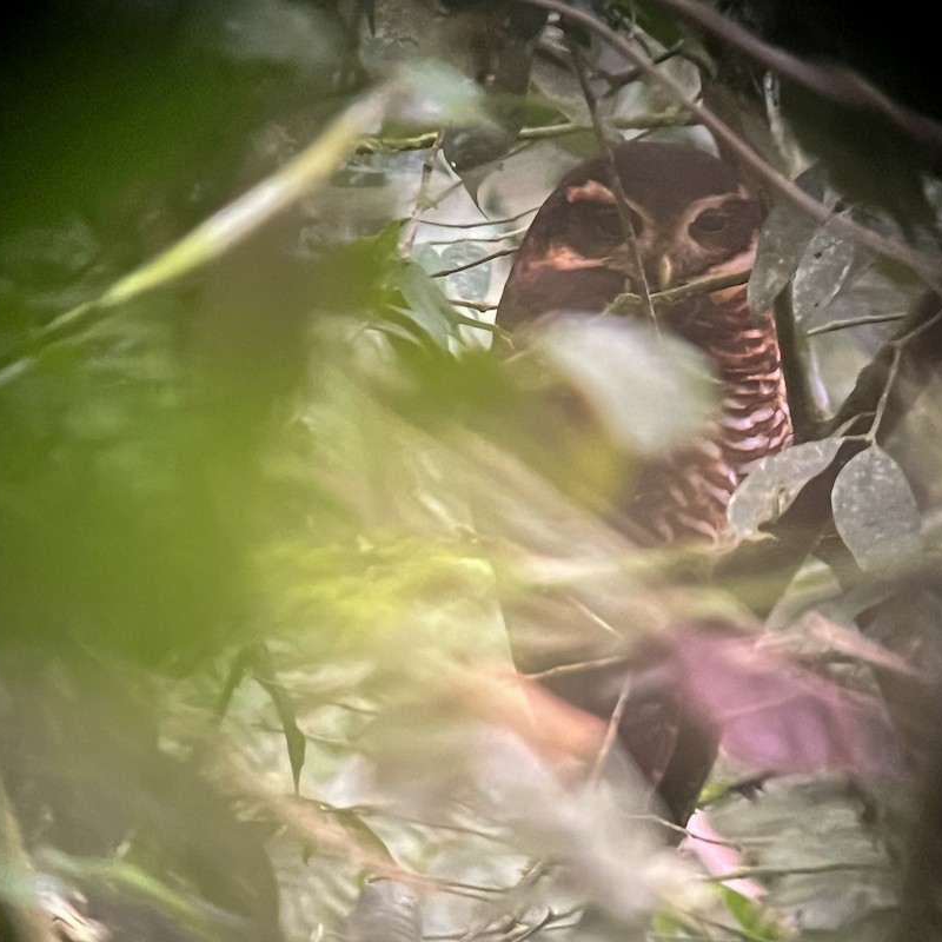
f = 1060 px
Check the length of the owl located at x=701, y=471. Use centimeters. Leave out the unit.
Answer:
38.1
With the gripper opened to 10 cm, will the owl located at x=701, y=471 fit between the fingers? (Y/N)
Answer:
N.
Judging by the image, how wide do you think the thin twig located at x=528, y=132 is? Use centimeters. Leave out the unit.
Answer:
0.7
